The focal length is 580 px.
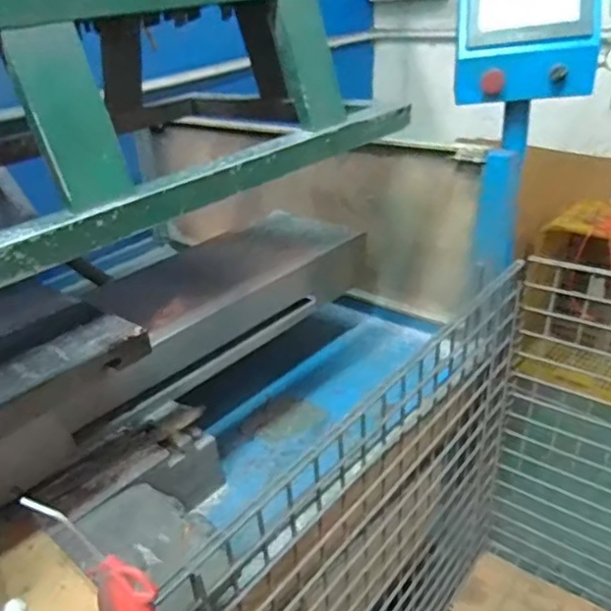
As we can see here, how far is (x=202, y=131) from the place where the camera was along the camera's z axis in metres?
1.498

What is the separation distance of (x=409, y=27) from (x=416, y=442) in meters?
2.066

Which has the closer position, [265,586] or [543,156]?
[265,586]

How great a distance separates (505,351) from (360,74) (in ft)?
6.095

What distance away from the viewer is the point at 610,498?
1.362m

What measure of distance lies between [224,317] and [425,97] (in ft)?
6.624

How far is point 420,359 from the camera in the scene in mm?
835

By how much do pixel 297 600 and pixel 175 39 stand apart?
5.453 feet

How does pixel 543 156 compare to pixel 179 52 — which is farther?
pixel 543 156

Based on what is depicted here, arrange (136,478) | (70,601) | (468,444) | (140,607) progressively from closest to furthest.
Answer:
(140,607)
(70,601)
(136,478)
(468,444)

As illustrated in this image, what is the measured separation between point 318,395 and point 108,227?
62.0 centimetres

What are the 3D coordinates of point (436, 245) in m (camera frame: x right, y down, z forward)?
(0.265, -0.120, 1.215)

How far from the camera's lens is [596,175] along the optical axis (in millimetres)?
2087

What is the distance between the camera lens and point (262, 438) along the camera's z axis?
98.6cm

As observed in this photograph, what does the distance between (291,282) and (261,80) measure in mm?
350

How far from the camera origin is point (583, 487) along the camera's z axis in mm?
1381

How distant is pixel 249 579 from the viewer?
632mm

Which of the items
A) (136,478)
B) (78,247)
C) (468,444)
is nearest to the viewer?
(78,247)

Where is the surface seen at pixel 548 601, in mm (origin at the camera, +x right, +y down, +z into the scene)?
(538, 660, 1280)

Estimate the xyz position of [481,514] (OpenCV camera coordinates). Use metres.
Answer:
(0.391, 0.468, 1.288)

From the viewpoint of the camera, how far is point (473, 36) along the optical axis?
3.560 ft

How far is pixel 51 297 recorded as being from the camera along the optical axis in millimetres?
802

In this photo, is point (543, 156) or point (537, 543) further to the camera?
point (543, 156)
